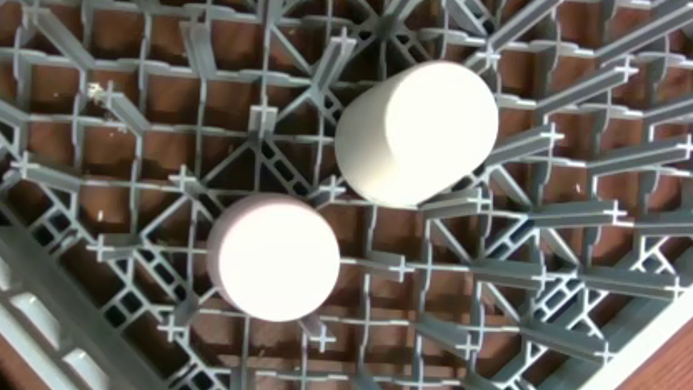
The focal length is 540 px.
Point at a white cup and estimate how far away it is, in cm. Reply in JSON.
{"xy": [417, 127], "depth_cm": 25.7}
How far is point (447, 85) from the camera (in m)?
0.256
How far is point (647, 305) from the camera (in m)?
0.359
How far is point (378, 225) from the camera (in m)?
0.354
